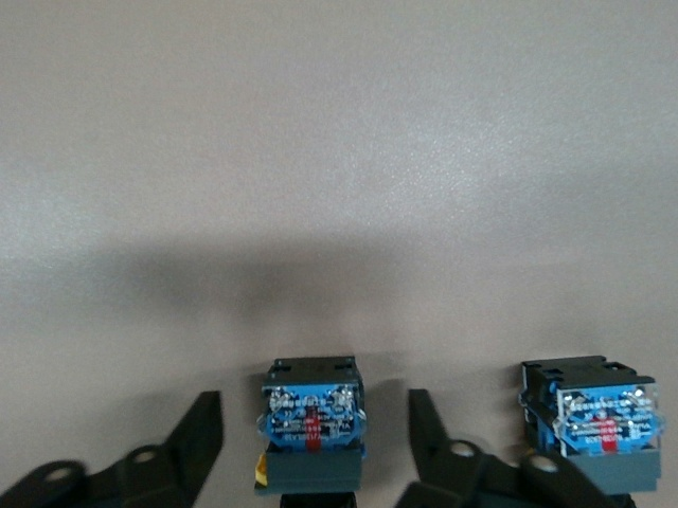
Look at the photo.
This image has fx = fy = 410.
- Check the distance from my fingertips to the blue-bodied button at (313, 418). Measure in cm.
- 3 centimeters
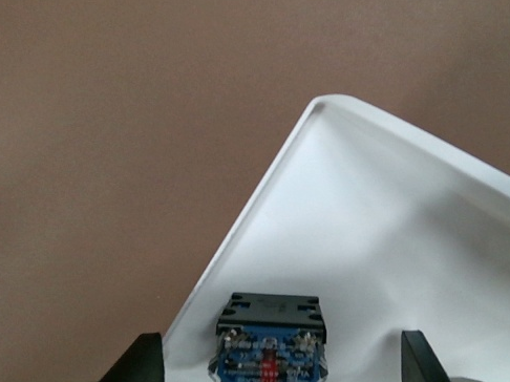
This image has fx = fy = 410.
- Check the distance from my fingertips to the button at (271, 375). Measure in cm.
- 4 centimeters
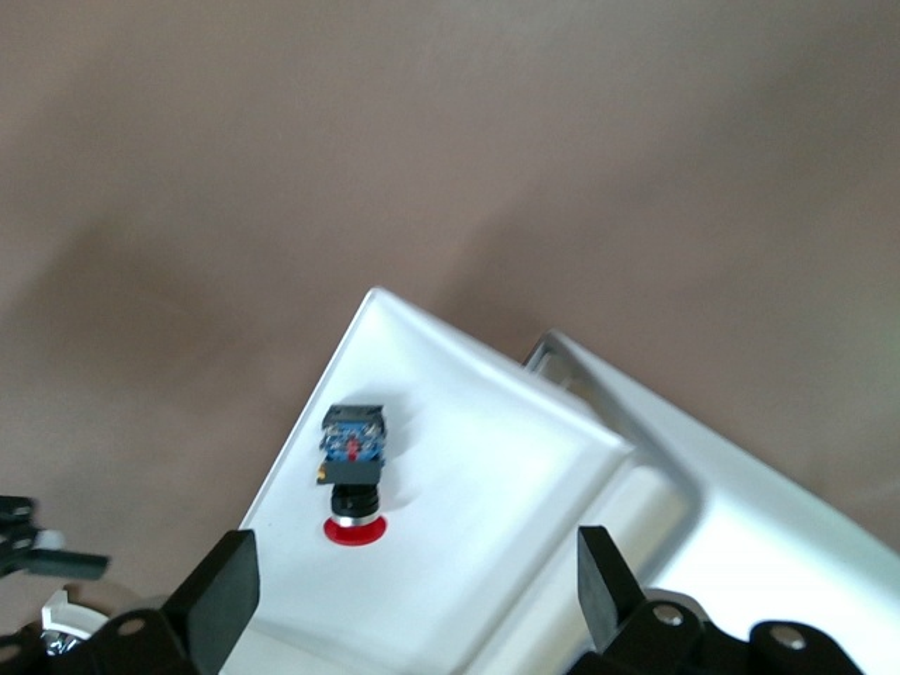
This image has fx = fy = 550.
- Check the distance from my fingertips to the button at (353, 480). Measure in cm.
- 16 centimeters
